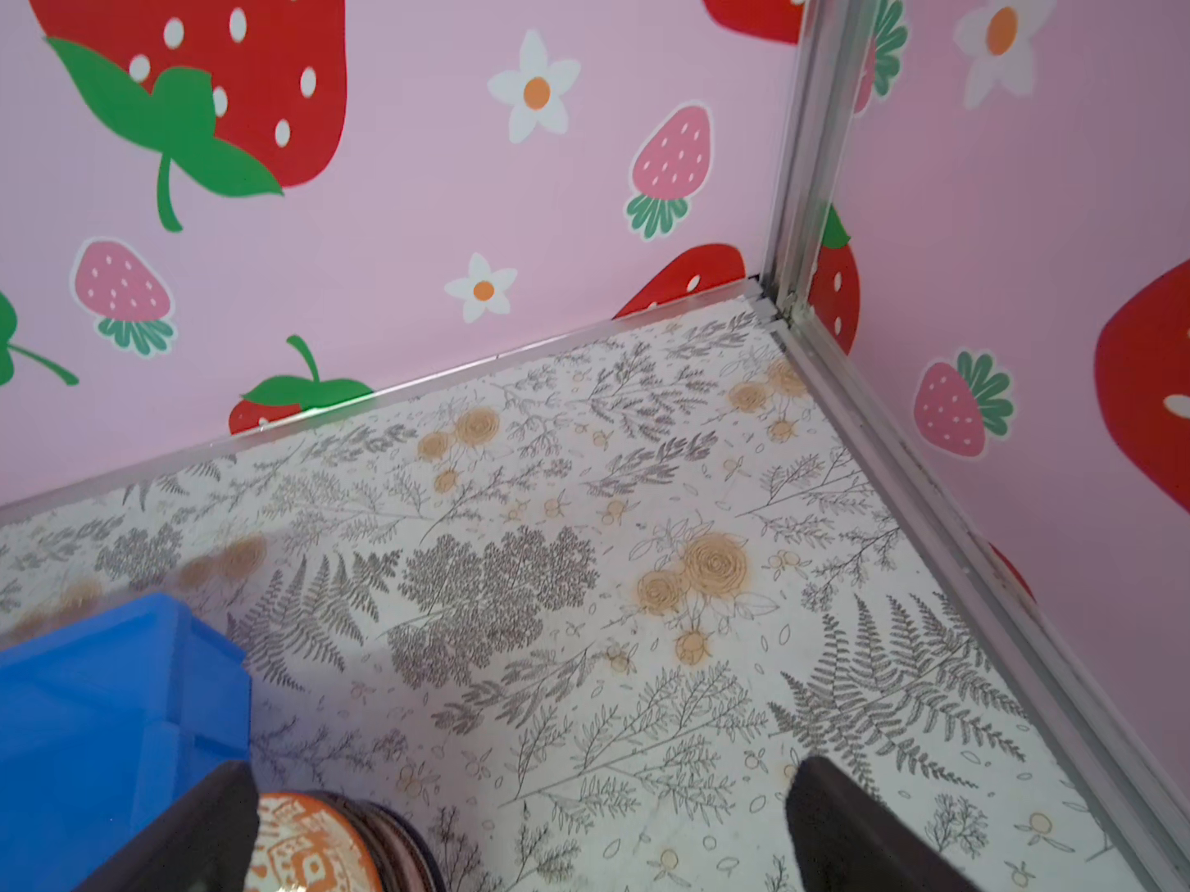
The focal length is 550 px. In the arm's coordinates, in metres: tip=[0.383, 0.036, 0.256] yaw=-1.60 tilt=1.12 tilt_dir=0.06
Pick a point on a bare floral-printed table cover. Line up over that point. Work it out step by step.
Bare floral-printed table cover: pixel (568, 588)
Spot straight below the gripper: (611, 878)
Error right in the picture ≈ -0.013 m
Error up in the picture ≈ 0.156 m
Picture right, in the arm's axes = (cos(yaw), sin(yaw)) = (cos(-1.60), sin(-1.60)) = (-0.029, -1.000)
Picture up, in the arm's axes = (-sin(yaw), cos(yaw)) = (1.000, -0.029)
Move = error right · picture right + error up · picture up = -0.013 · (-0.029, -1.000) + 0.156 · (1.000, -0.029) = (0.156, 0.008) m
Target = tip + move = (0.383, 0.036) + (0.156, 0.008) = (0.539, 0.044) m
Length of the move = √(0.156² + 0.008²) = 0.156 m
Lined up already (within 0.02 m)? 0.156 ≥ 0.02, so no
